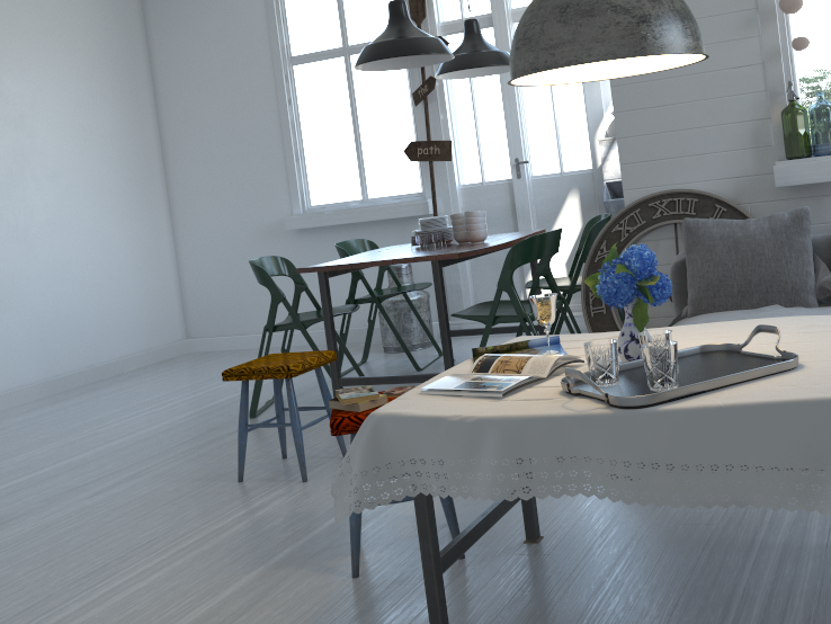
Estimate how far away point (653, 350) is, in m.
2.701
